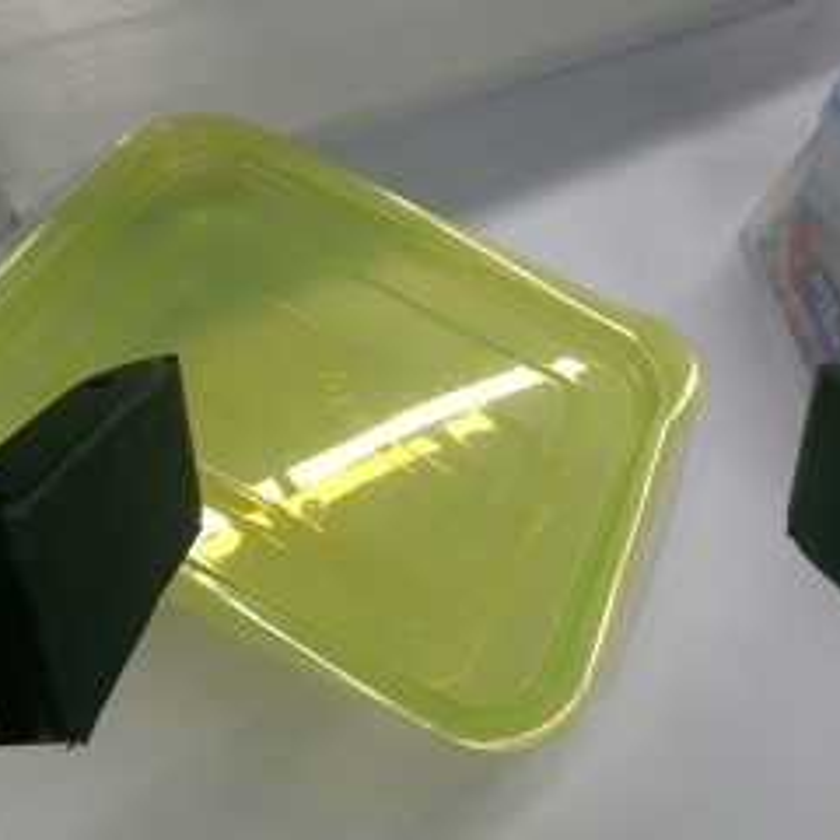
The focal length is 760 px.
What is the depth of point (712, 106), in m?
0.314
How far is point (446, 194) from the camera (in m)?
0.262
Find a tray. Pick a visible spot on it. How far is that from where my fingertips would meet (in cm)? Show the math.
Where the fingertips would meet: pixel (512, 433), depth ≈ 11.2 cm
Tray: pixel (316, 404), depth ≈ 21.8 cm
Ahead = object depth − fingertip depth = 21.8 − 11.2 = 10.6 cm
Right of the fingertips ≈ -4.6 cm
Down from the fingertips ≈ -0.7 cm
Total distance = √(ahead² + right² + down²) = √(10.6² + (-4.6)² + (-0.7)²) = 11.6 cm
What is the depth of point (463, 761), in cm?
18.4
